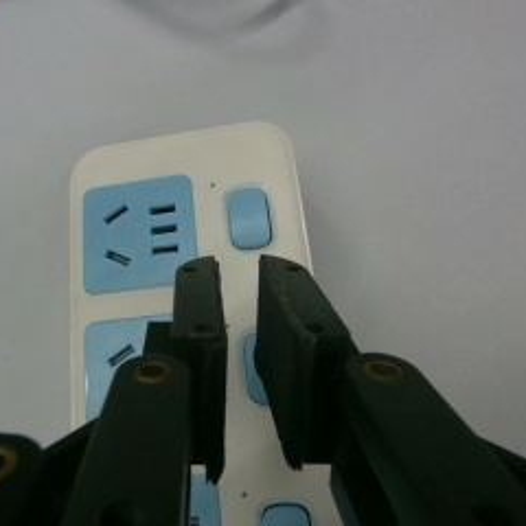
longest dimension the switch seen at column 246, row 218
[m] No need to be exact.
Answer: 0.02 m.
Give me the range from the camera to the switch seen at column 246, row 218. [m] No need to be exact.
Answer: 0.14 m.
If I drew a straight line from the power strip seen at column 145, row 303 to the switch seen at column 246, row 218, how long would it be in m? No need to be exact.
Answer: 0.04 m.
